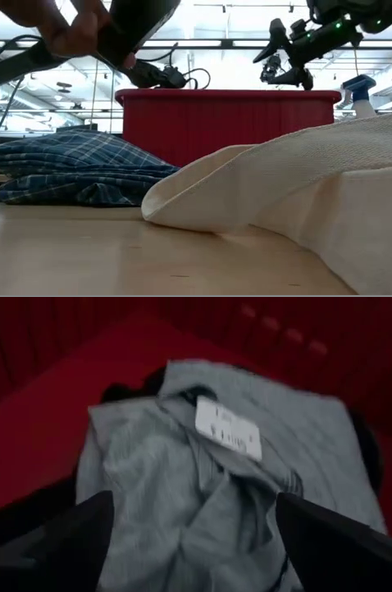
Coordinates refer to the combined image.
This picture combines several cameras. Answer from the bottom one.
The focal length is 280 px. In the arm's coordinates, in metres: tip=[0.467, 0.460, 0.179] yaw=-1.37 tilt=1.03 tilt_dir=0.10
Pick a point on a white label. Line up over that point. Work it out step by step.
White label: at (228, 428)
Going straight down, the gripper lands at: (177, 551)
Error right in the picture: about 0.031 m
Error up in the picture: about 0.077 m
Picture right, in the arm's axes = (cos(yaw), sin(yaw)) = (cos(-1.37), sin(-1.37)) = (0.199, -0.980)
Picture up, in the arm's axes = (-sin(yaw), cos(yaw)) = (0.980, 0.199)
Move = error right * picture right + error up * picture up = 0.031 * (0.199, -0.980) + 0.077 * (0.980, 0.199) = (0.082, -0.015) m
New position = tip + move = (0.467, 0.460) + (0.082, -0.015) = (0.549, 0.445) m
Distance to move = sqrt(0.082^2 + (-0.015)^2) = 0.083 m
Lined up already (within 0.02 m)? 0.083 >= 0.02, so no
